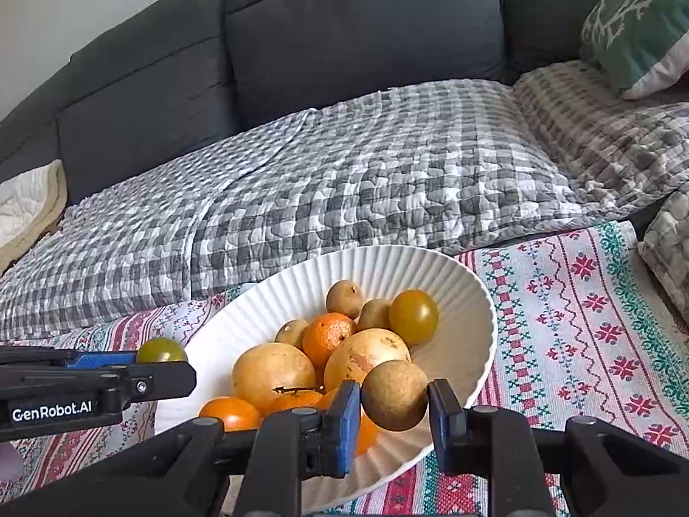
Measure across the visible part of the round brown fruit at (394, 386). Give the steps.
Actual size ≈ 2.2 cm
Endpoints: (392, 430), (396, 360)
Size in the image = sqrt((396 - 392)^2 + (430 - 360)^2) = 70 px
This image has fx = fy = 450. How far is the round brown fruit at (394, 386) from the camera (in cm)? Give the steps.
Depth = focal length * actual size / size in the image = 450 * 2.2 / 70 = 14.1 cm
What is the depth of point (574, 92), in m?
0.53
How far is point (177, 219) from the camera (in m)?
0.46
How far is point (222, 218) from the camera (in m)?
0.43
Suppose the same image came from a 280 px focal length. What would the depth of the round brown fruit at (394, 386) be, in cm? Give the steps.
Depth = focal length * actual size / size in the image = 280 * 2.2 / 70 = 8.8 cm
